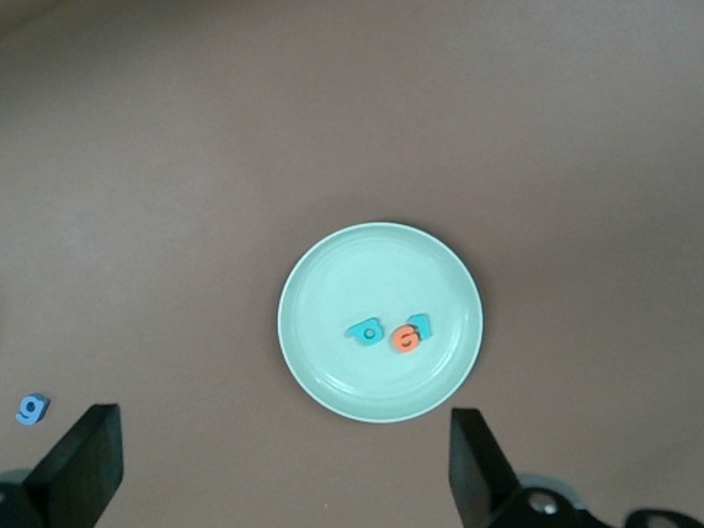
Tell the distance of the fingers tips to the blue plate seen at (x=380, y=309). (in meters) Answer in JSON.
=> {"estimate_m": 0.411}
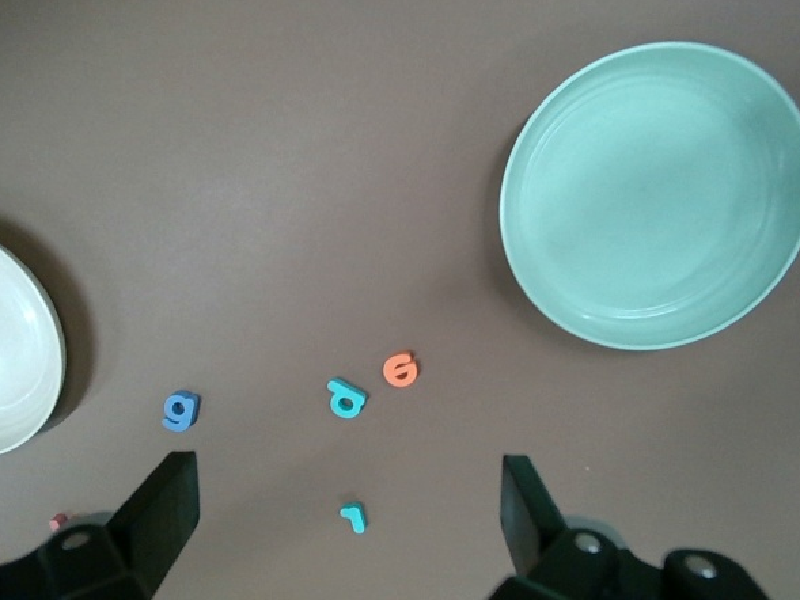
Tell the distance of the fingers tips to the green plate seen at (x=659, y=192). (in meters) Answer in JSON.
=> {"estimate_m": 0.300}
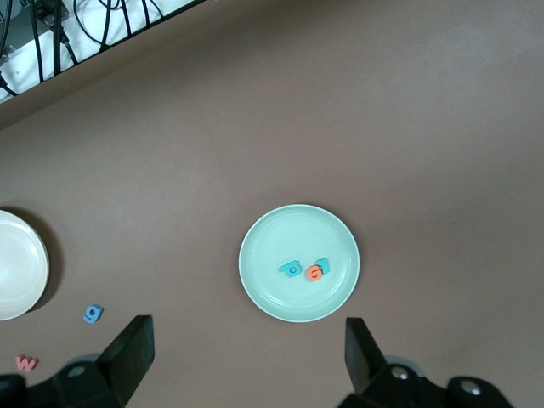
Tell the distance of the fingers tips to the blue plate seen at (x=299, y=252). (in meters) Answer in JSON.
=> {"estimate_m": 0.403}
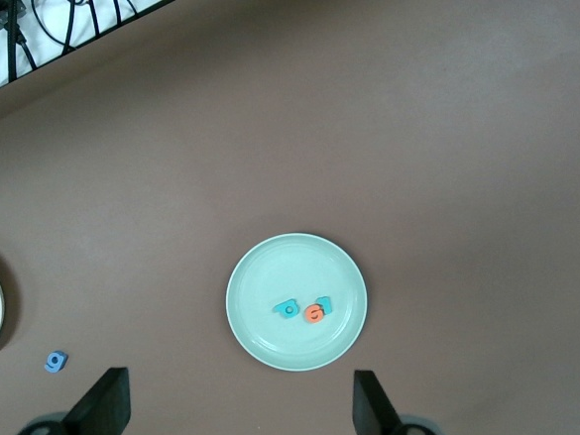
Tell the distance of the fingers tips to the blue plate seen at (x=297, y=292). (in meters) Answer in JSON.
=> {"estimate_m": 0.402}
